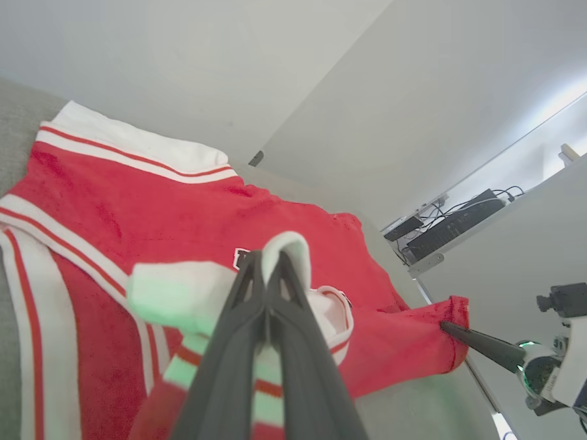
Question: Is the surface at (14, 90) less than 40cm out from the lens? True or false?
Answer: True

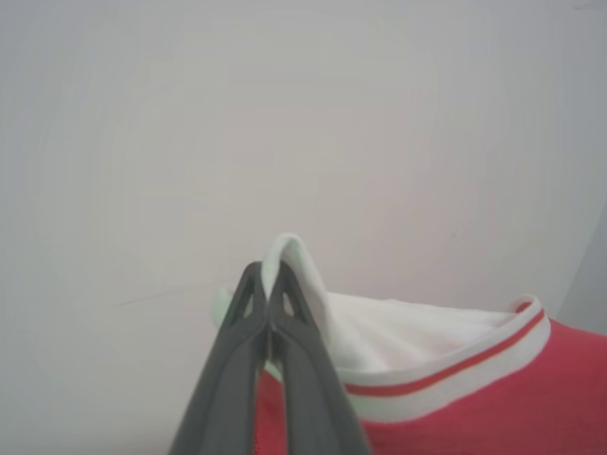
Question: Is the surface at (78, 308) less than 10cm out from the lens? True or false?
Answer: False

